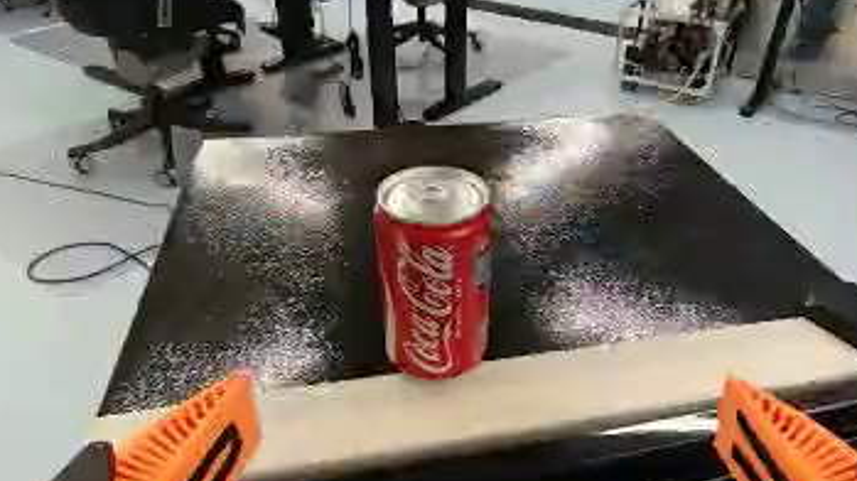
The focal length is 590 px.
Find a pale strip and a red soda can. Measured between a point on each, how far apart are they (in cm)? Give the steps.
Pale strip: pixel (536, 406), depth ≈ 30.8 cm
Red soda can: pixel (435, 278), depth ≈ 27.8 cm
Gap in the image plane ≈ 8.4 cm
Depth gap = 30.8 - 27.8 = 3.0 cm
Distance = sqrt(gap in the image plane^2 + depth gap^2) = sqrt(8.4^2 + 3.0^2) = 8.9 cm
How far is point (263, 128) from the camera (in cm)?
252.5
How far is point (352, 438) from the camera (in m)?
0.29
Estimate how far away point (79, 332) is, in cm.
144.2
